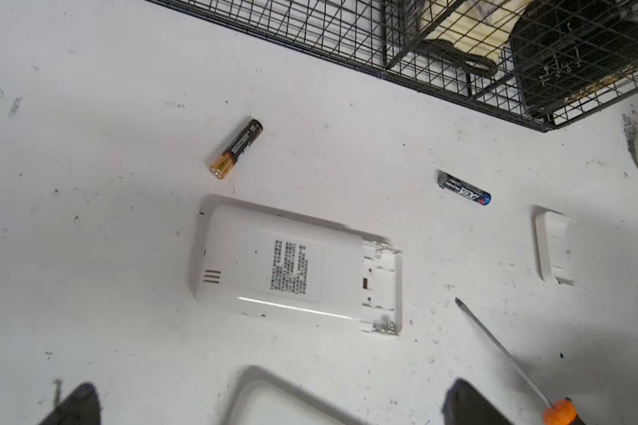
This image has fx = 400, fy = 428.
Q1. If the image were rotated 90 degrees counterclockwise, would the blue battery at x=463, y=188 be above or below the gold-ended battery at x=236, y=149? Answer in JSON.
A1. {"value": "above"}

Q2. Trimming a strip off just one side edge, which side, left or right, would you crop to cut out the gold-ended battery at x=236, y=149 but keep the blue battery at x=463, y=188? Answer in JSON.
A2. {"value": "left"}

